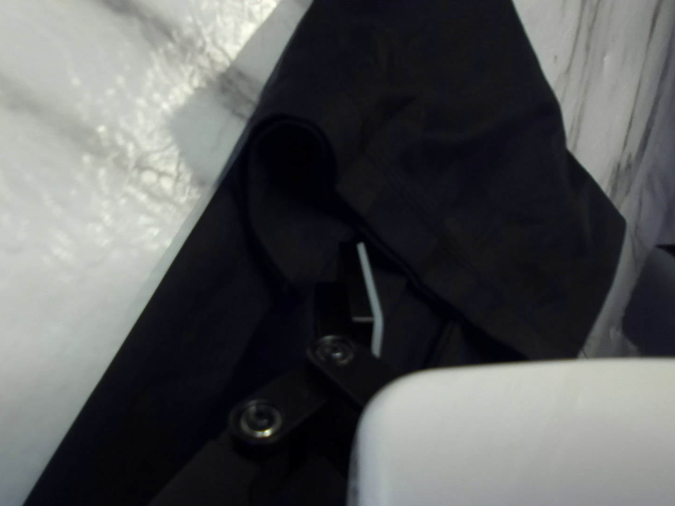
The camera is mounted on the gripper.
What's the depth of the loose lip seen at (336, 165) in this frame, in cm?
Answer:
16.6 cm
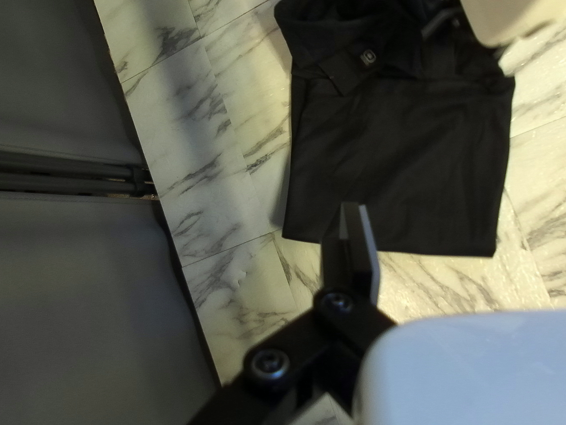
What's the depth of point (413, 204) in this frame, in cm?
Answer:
52.7 cm
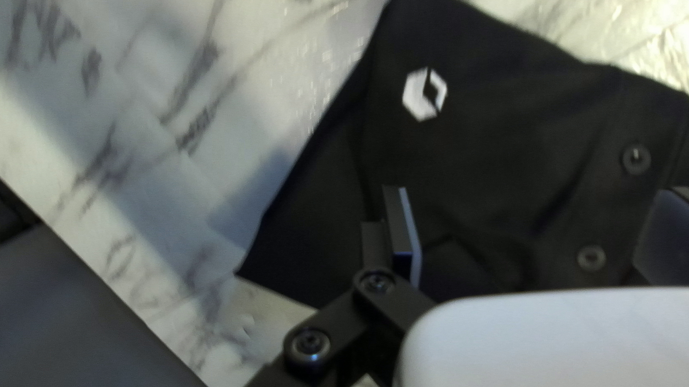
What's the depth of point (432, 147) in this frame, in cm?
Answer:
21.6 cm
